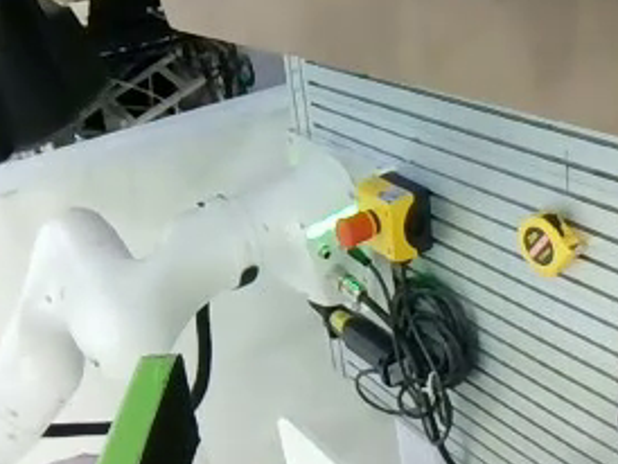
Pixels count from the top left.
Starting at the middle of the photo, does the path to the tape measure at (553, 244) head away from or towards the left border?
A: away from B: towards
A: away from
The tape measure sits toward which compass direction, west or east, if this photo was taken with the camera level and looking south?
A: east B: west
B: west
